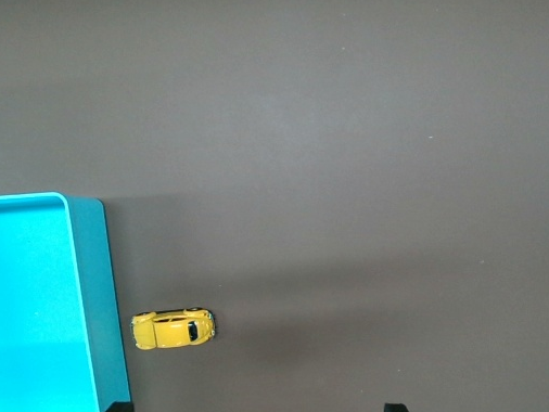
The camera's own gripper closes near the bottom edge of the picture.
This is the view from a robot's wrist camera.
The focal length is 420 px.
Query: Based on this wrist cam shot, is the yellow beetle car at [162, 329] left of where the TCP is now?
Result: yes
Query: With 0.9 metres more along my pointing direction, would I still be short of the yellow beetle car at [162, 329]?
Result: no
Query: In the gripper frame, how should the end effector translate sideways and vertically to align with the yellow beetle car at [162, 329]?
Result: left 0.151 metres, then down 0.069 metres
